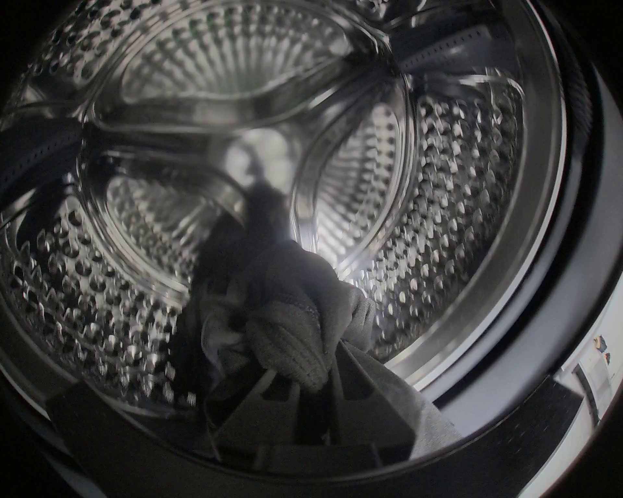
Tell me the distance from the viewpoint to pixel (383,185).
Depth: 27.5 cm.
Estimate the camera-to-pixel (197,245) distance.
It's about 20.8 cm away.
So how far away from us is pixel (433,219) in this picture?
Roughly 21.4 cm.
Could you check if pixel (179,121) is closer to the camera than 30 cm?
Yes
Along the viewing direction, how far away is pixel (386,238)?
29.0 cm from the camera.
